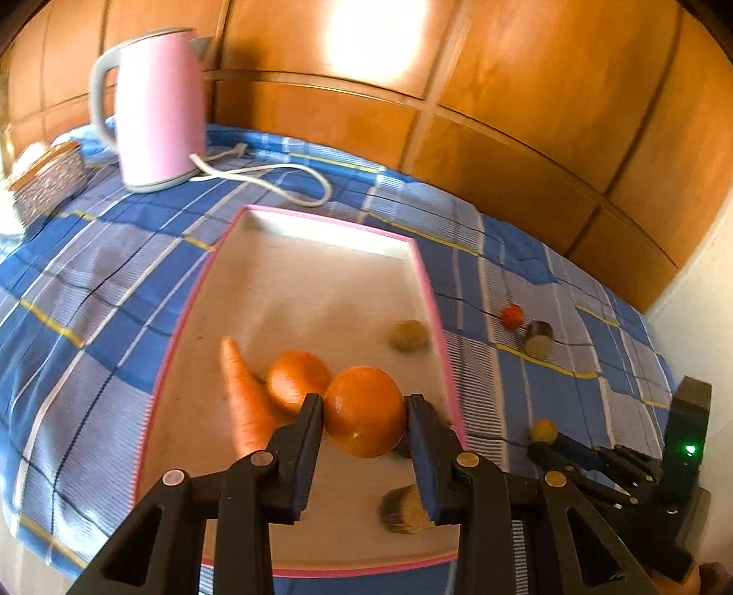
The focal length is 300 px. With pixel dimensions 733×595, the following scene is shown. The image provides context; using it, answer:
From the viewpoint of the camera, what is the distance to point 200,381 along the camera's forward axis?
6.74 inches

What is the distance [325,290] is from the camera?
0.267m

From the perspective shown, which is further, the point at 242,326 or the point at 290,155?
the point at 290,155

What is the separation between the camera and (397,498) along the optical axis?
142mm

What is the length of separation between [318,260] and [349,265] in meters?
0.031

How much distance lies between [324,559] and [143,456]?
113 millimetres

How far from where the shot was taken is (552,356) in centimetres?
30.3

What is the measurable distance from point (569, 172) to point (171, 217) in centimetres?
63.0

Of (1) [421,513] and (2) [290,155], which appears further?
(2) [290,155]

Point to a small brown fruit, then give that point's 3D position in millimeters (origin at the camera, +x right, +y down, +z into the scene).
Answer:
(408,336), at (33, 31, 233)

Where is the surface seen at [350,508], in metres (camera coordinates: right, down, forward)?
(-0.009, 0.123, 0.142)

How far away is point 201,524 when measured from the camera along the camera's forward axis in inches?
2.20

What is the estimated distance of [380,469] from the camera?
6.52 inches

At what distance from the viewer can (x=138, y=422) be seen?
0.463 ft

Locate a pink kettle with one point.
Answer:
(159, 107)

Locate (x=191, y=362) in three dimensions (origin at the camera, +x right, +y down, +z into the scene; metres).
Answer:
(-0.121, 0.043, 0.177)

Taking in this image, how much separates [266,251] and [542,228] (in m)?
0.510

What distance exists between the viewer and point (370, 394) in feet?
0.359

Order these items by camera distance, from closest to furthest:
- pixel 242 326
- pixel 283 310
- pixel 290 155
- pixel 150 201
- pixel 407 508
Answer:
pixel 407 508
pixel 242 326
pixel 283 310
pixel 150 201
pixel 290 155

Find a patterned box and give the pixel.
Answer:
(50, 180)
